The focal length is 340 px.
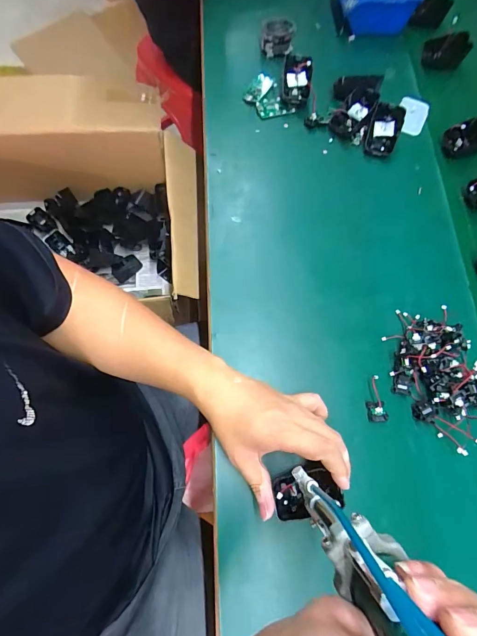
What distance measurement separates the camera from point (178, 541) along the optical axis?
48.2 cm

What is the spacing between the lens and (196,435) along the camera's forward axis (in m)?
0.954

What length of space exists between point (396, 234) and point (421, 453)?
0.911 ft

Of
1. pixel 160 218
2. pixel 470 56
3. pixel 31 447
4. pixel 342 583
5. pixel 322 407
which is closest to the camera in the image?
pixel 342 583

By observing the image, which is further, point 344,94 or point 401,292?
point 344,94

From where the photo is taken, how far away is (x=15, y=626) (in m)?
0.201

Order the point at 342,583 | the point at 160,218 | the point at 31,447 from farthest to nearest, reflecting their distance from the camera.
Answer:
the point at 160,218 → the point at 31,447 → the point at 342,583

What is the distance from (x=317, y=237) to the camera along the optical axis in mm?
462

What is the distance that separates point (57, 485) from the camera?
0.846 ft

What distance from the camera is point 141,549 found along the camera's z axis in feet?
1.275

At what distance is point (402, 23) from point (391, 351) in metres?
0.538

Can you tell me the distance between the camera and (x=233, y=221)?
469 millimetres

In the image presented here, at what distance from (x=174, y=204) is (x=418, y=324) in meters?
0.461

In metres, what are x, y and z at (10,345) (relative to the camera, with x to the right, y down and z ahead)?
(-0.167, 0.021, 0.251)

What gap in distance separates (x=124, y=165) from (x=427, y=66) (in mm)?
580

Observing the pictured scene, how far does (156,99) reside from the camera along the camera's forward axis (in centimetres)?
70.6

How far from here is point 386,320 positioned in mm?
427

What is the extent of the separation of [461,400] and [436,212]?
0.261 meters

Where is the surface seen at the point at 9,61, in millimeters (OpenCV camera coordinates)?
(-899, -1008, 1371)

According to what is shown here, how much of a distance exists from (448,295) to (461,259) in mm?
61

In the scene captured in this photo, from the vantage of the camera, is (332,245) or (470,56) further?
(470,56)

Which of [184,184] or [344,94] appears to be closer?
[344,94]

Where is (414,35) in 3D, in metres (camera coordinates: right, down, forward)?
(0.295, -0.472, 0.577)
